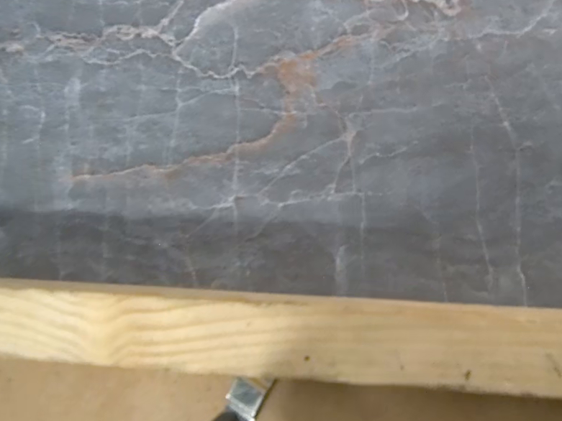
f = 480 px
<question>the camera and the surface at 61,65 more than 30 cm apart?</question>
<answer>No.</answer>
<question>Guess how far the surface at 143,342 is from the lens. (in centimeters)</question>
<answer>Approx. 12.0 cm.</answer>
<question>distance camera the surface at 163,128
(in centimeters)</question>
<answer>Approx. 15.1 cm.</answer>
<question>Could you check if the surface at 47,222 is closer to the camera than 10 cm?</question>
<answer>No.</answer>
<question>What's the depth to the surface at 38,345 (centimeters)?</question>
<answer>Approx. 13.1 cm.</answer>
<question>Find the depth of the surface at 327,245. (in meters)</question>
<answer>Approx. 0.128 m.</answer>
